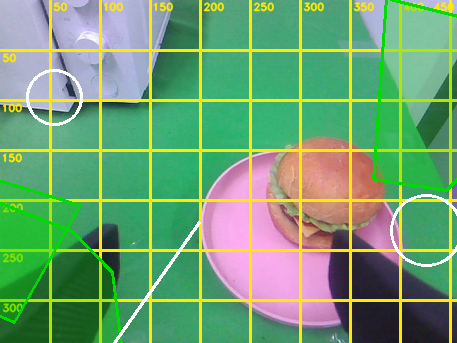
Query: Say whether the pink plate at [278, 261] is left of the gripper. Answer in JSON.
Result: {"estimate": false}
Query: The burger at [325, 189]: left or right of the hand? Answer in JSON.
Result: {"estimate": "right"}
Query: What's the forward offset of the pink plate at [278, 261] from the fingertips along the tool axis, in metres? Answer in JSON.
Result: {"estimate_m": 0.206}
